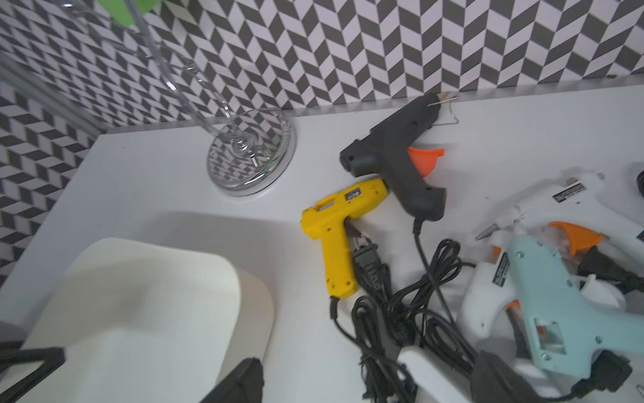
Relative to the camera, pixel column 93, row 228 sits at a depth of 481mm.
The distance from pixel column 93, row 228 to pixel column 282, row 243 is 360mm.
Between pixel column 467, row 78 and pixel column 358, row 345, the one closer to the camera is pixel column 358, row 345.
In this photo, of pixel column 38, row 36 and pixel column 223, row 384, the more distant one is pixel column 38, row 36.
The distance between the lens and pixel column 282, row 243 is 344mm.
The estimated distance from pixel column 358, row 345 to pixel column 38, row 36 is 659mm.
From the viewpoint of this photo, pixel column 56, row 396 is 336mm away.
